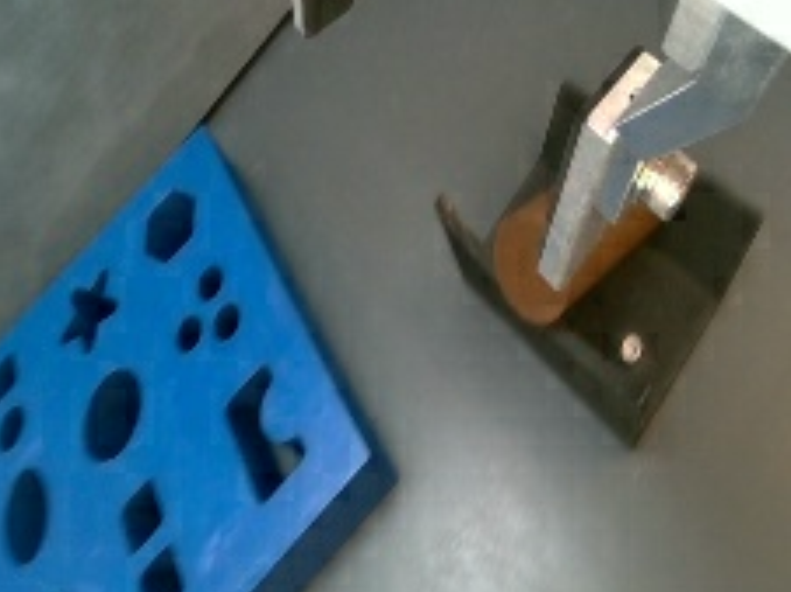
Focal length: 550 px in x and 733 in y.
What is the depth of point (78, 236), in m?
0.44
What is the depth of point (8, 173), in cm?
42.3
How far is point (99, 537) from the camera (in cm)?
30.4
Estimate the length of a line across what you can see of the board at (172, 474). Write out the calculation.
Actual size ≈ 24.9 cm
Edge pixels: (16, 326), (295, 591)
Size in the image = √((295 − 16)² + (591 − 326)²) = 385 px
